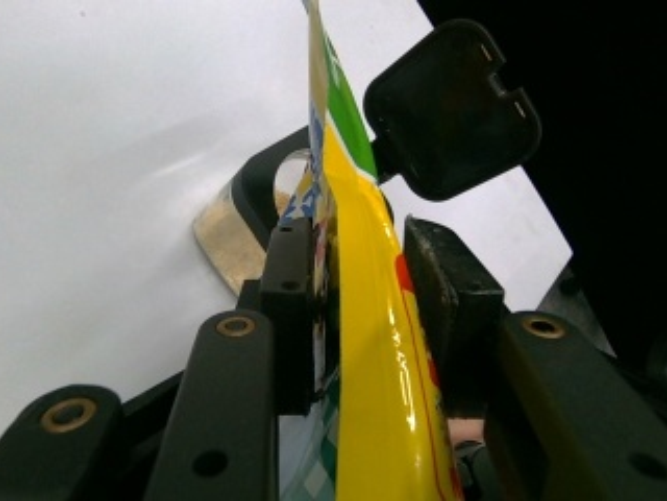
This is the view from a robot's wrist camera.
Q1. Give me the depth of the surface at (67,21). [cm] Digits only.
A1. 25.8

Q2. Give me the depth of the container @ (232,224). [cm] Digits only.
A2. 22.6

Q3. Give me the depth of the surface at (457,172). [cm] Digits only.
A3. 23.1

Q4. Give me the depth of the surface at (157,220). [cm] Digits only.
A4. 26.0

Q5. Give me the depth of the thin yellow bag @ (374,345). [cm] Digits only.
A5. 7.6

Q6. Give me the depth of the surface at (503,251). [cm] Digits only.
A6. 42.9

